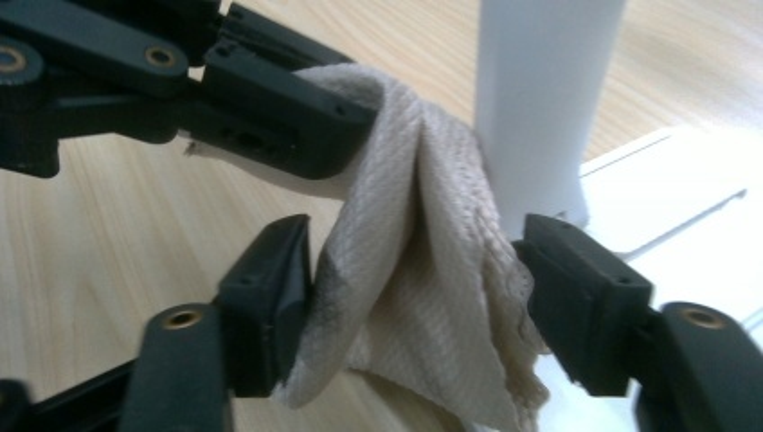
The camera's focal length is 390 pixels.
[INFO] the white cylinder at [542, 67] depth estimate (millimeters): 88
